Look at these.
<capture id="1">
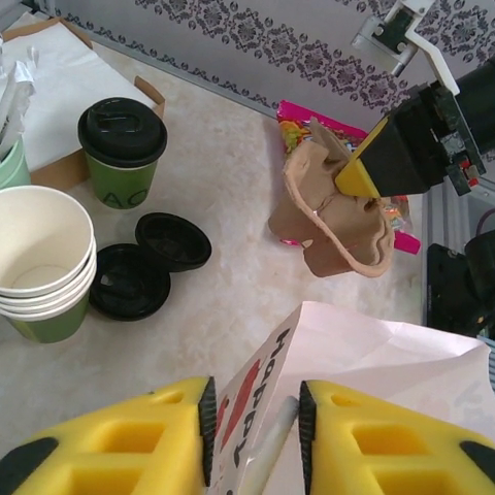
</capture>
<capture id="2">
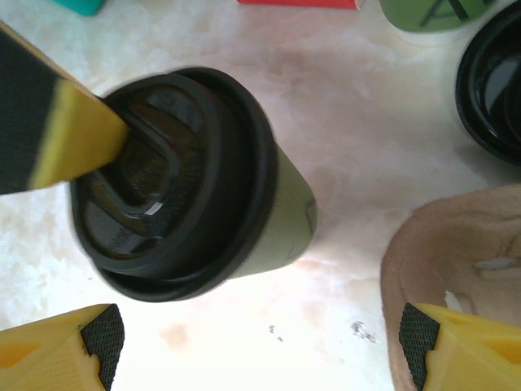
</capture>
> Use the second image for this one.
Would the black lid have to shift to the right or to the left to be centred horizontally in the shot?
Left.
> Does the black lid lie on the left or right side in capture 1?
Left.
